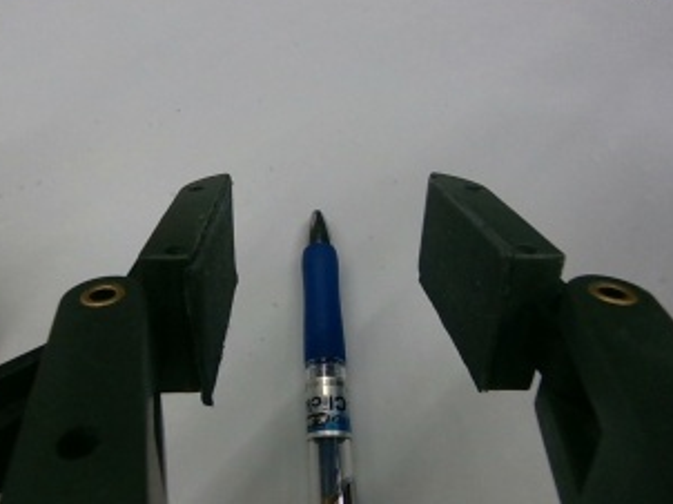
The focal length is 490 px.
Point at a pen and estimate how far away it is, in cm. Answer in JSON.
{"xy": [324, 342], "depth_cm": 13.6}
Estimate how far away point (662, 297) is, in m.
0.154
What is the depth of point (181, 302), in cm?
7.5
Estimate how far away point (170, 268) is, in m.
0.074
